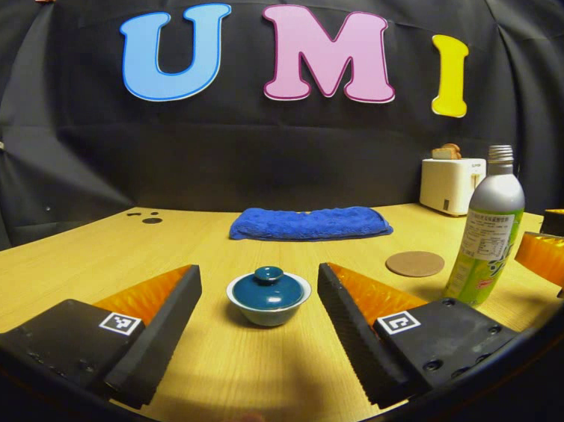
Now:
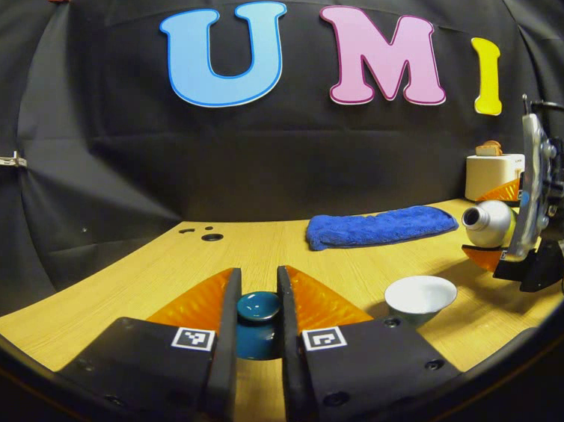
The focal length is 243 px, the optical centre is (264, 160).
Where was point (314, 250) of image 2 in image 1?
[232, 239]
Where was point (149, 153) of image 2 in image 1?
[104, 142]
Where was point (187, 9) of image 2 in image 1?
[144, 12]
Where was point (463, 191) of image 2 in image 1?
[418, 196]
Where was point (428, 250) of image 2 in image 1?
[343, 251]
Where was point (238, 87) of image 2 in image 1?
[179, 83]
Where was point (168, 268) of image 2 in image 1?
[99, 241]
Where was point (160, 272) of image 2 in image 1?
[91, 242]
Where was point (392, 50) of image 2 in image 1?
[334, 47]
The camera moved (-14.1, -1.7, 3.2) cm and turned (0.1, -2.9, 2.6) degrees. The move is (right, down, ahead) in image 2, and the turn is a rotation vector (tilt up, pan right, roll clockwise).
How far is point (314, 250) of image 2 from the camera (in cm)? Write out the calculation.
Same point in image 1: (232, 239)
Lens distortion: too large to triangulate
Depth ~ 46.2 cm
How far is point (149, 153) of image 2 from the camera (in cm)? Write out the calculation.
Same point in image 1: (104, 142)
Lens distortion: too large to triangulate
Depth ~ 61.5 cm
